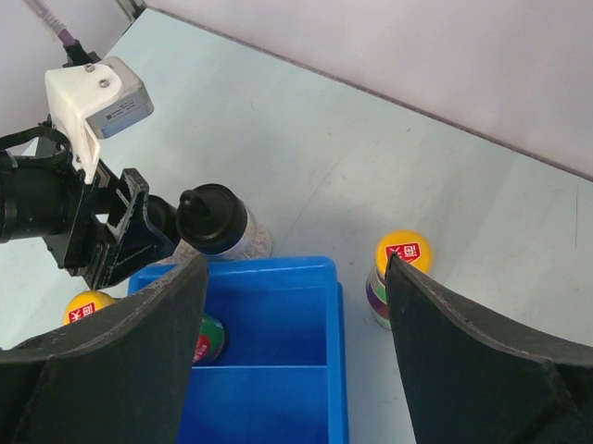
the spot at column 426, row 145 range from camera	457 millimeters
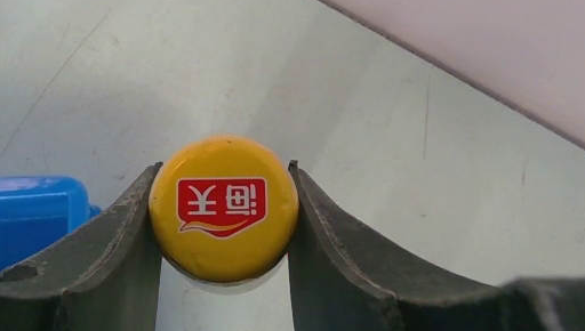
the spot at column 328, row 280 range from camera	85 millimeters
